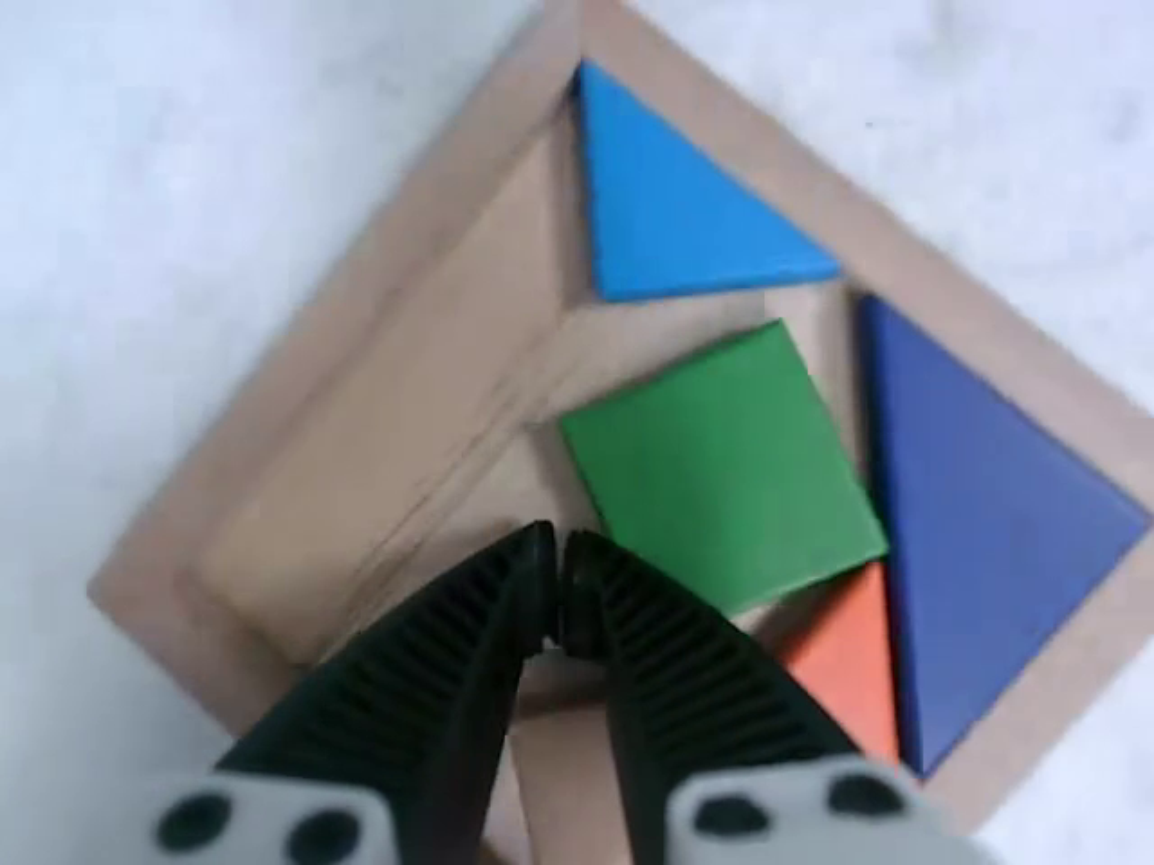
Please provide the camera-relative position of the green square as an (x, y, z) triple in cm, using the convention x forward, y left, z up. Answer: (12.2, -1.8, -0.5)
